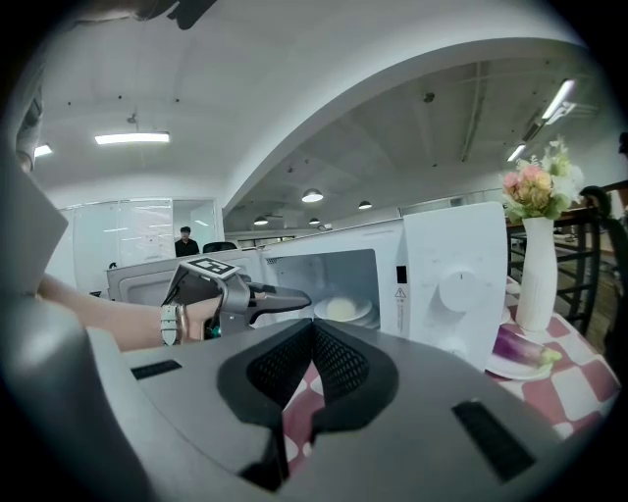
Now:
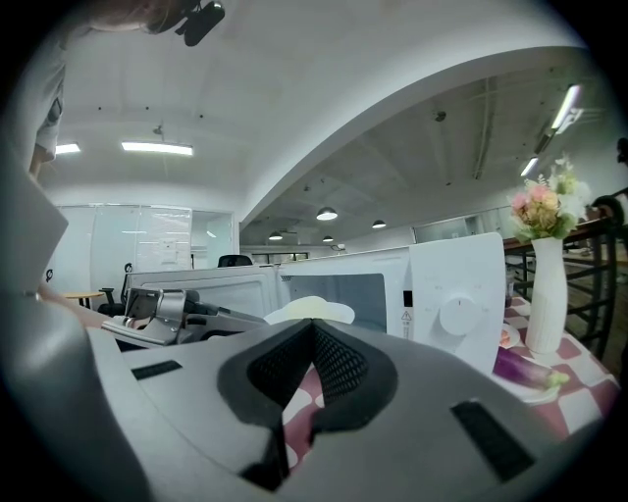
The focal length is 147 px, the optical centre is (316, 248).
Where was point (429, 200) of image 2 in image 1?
[415, 181]
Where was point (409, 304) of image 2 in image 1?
[403, 280]
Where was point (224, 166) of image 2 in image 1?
[203, 150]
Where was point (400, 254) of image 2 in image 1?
[393, 227]
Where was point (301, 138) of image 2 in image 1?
[284, 117]
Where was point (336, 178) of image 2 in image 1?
[320, 159]
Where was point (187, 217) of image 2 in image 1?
[168, 207]
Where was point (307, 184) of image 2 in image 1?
[291, 166]
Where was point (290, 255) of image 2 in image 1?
[277, 239]
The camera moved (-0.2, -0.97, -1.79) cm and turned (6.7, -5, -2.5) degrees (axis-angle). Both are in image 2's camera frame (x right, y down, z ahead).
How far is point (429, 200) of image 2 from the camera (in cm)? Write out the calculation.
Same point in image 1: (415, 181)
Lens distortion: too large to triangulate
Estimated depth ≈ 399.2 cm
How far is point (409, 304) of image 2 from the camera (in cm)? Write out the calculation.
Same point in image 1: (403, 280)
Lens distortion: too large to triangulate
Estimated depth ≈ 16.8 cm
